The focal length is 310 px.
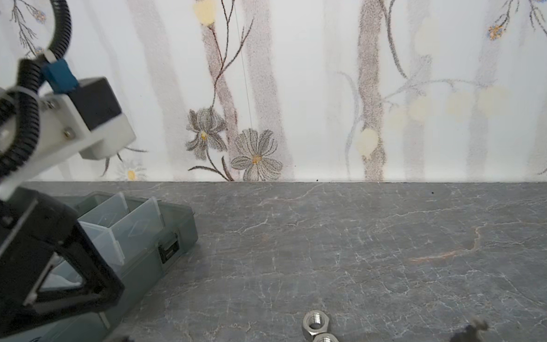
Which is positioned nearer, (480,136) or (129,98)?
(480,136)

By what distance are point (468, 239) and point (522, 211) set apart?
9.8cm

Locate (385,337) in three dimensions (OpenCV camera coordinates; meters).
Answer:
(0.102, 0.140, 0.277)

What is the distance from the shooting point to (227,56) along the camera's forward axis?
53.0 centimetres

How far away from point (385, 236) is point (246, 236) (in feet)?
0.62

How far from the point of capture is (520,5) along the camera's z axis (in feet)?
1.35

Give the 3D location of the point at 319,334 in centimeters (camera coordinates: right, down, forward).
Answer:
(4.2, 13.9, 28.0)

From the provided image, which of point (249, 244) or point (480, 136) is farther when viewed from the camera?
point (480, 136)

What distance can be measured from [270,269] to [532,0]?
475mm

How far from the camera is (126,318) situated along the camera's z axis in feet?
1.13

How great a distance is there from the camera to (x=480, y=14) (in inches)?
16.79

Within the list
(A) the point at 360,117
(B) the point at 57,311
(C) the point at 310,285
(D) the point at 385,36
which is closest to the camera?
(B) the point at 57,311

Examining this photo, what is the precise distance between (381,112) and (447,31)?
136 mm

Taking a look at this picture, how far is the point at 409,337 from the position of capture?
0.896 ft

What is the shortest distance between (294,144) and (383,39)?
0.21m

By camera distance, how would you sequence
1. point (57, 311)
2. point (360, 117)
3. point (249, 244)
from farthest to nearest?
1. point (360, 117)
2. point (249, 244)
3. point (57, 311)

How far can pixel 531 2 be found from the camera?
1.342 feet

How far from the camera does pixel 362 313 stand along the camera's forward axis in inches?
11.95

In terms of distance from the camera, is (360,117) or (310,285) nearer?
(310,285)

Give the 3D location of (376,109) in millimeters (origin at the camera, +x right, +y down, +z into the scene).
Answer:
(168, -92, 504)

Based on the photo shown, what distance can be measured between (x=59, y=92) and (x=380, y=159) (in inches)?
18.35

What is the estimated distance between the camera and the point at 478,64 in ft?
1.47

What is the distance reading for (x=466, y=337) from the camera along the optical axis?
3.28 inches
